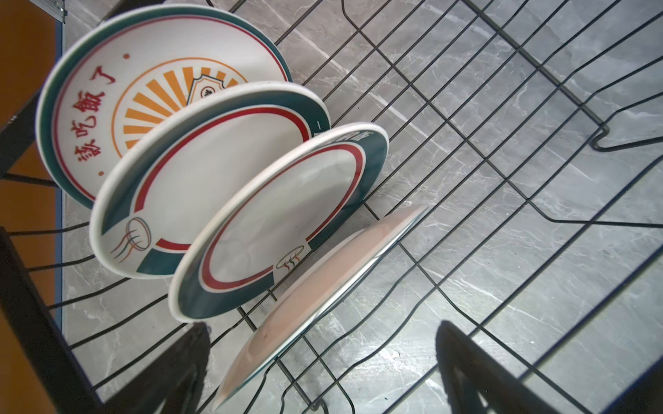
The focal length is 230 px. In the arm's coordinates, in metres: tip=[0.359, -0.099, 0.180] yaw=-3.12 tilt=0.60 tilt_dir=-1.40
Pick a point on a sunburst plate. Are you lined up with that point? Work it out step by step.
Sunburst plate: pixel (143, 90)
Spot straight below the gripper: (336, 271)
Gap right in the image ≈ -0.119 m
Gap up in the image ≈ 0.128 m
Image right, in the arm's axes = (cos(yaw), sin(yaw)) = (cos(-3.12), sin(-3.12)) = (-1.000, -0.022)
Image up, in the arm's axes = (-sin(yaw), cos(yaw)) = (0.022, -1.000)
Move = gap right · image right + gap up · image up = -0.119 · (-1.000, -0.022) + 0.128 · (0.022, -1.000) = (0.122, -0.125) m
New position = tip + move = (0.359, -0.099) + (0.122, -0.125) = (0.481, -0.224) m
Length of the move = √(0.122² + (-0.125)²) = 0.175 m
Lined up (within 0.02 m)? 0.175 ≥ 0.02, so no
